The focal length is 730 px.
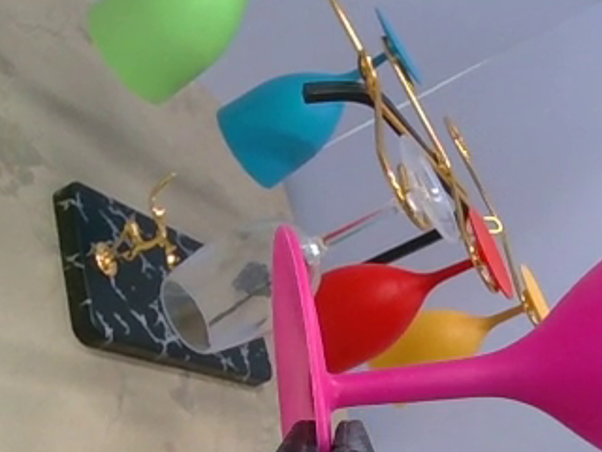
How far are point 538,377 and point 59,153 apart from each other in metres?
0.565

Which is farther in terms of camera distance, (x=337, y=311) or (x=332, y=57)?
(x=332, y=57)

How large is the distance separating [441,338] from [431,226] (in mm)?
289

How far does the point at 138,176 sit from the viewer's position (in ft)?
2.461

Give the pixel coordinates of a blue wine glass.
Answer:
(277, 129)

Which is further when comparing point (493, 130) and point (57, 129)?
point (493, 130)

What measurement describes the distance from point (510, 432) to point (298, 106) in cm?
49.4

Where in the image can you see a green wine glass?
(164, 25)

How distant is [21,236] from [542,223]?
64.9 cm

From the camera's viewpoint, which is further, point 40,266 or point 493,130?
point 493,130

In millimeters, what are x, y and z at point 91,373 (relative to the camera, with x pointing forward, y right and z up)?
(555, -157, -111)

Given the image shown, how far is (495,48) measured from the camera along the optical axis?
1062 millimetres

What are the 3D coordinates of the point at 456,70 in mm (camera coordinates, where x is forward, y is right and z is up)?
(1083, 227, 225)

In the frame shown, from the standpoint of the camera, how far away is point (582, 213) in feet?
3.032

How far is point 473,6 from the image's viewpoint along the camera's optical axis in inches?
38.81

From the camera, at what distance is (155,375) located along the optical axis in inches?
24.44

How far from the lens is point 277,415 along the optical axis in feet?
2.535

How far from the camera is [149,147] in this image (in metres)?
0.797

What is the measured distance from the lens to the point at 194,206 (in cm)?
82.8
